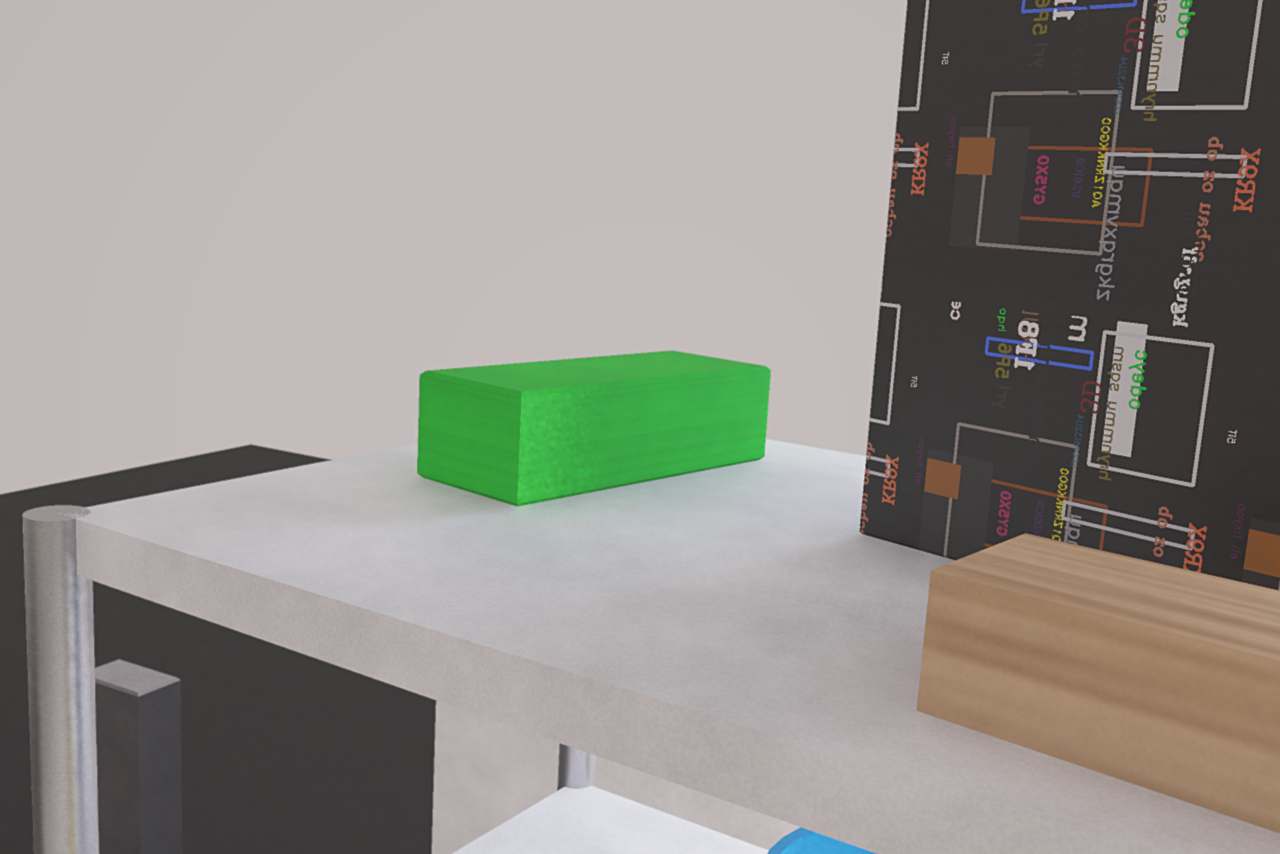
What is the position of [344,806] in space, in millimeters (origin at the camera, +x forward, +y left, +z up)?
(2869, 662, -850)

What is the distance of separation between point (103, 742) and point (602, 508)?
70.29 inches

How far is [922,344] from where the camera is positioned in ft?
1.032

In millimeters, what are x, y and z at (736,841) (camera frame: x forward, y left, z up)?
(483, -36, -156)

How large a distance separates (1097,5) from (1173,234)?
53 millimetres

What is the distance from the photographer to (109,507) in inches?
12.54

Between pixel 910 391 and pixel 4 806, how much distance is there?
9.772 feet

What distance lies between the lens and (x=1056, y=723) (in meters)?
0.203

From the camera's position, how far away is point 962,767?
199mm

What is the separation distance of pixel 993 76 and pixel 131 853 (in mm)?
1937

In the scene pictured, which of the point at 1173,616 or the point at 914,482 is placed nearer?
the point at 1173,616

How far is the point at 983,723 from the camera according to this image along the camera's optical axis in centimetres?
21.2

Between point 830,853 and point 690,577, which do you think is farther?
point 830,853

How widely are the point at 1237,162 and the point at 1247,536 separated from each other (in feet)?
0.249

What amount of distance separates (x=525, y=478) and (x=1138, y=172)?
6.57 inches

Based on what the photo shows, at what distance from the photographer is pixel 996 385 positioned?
301 millimetres

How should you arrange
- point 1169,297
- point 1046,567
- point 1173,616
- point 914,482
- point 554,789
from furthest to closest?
1. point 554,789
2. point 914,482
3. point 1169,297
4. point 1046,567
5. point 1173,616

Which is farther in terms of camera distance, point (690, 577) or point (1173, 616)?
point (690, 577)

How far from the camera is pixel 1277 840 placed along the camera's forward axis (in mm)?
181

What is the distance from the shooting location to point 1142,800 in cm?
19.1

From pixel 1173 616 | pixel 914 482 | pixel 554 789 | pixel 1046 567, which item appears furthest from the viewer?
pixel 554 789

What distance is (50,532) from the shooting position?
0.997 feet

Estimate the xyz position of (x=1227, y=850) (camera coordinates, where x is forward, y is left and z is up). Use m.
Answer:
(0.177, -0.081, -0.059)
